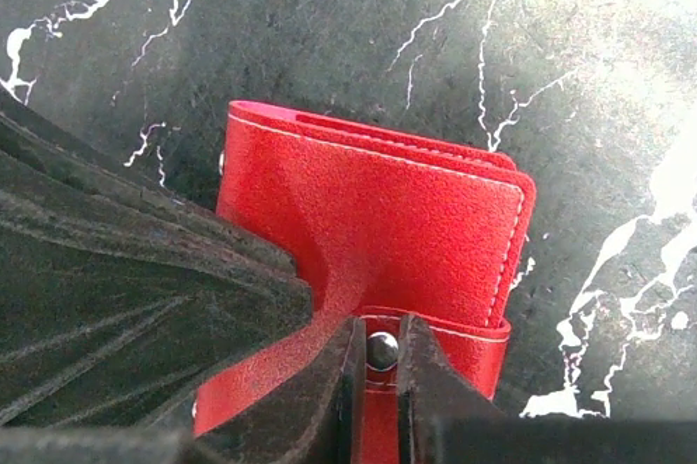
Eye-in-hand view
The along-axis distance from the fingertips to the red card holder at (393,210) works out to 2cm.
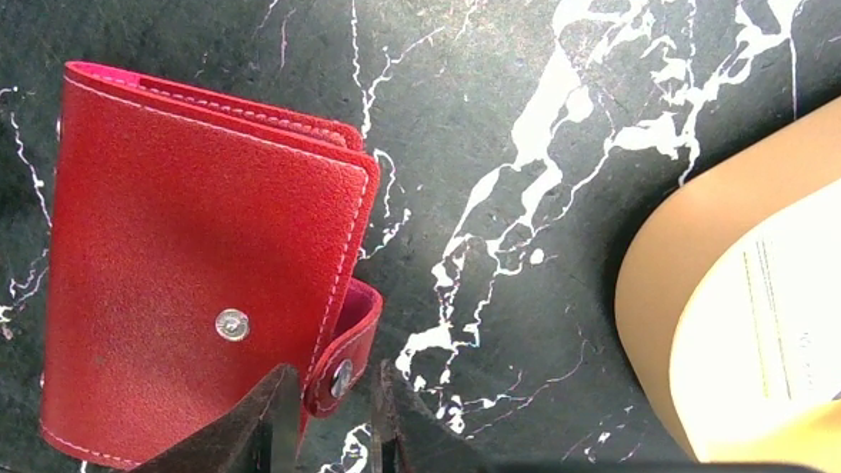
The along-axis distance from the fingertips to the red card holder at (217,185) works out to 3cm.
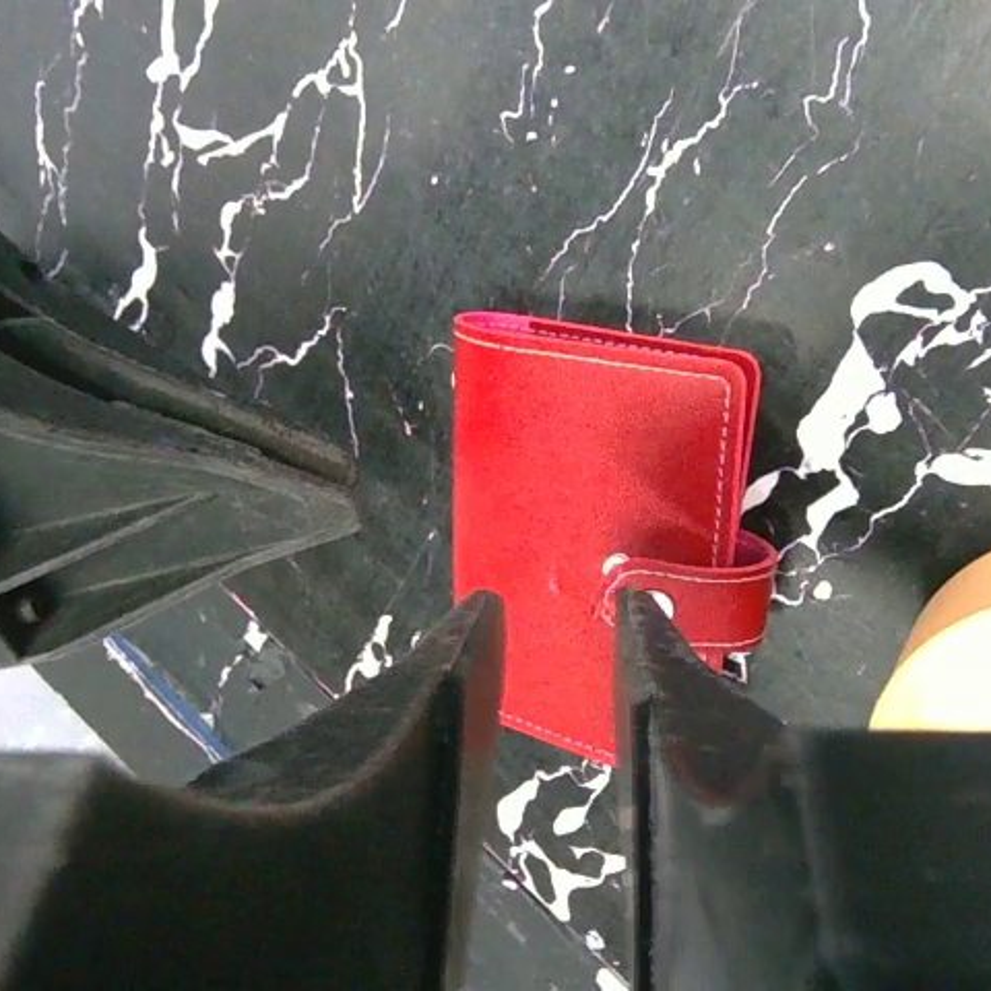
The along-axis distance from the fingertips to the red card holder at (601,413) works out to 6cm.
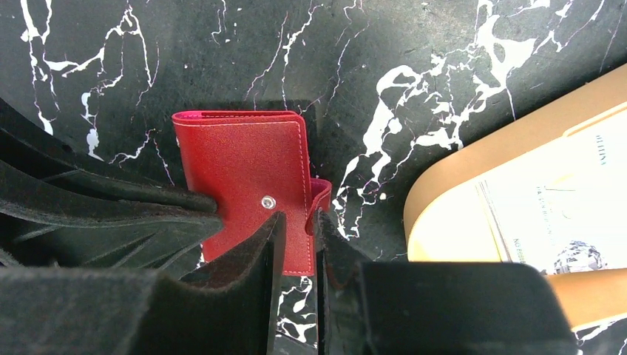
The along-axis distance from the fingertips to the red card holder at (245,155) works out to 4cm.
